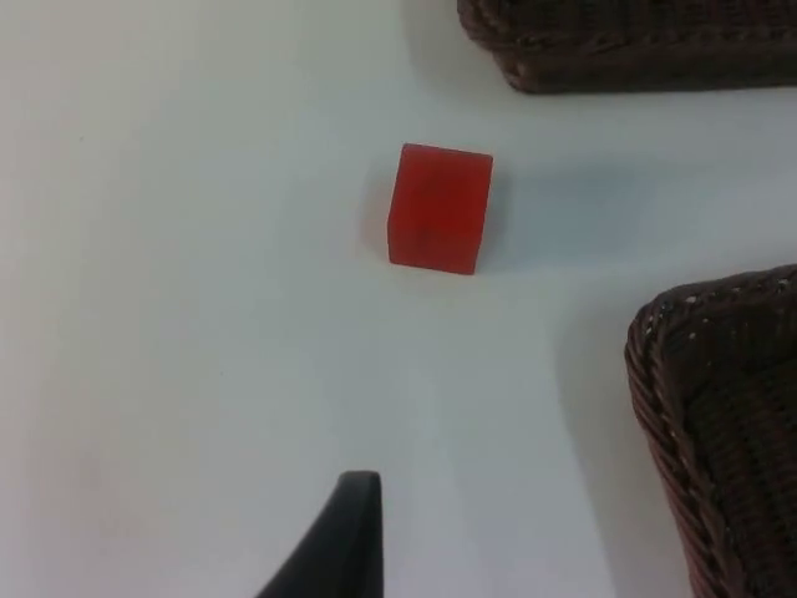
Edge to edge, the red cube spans 1.9 inches.
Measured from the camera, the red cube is 15.2 inches away.
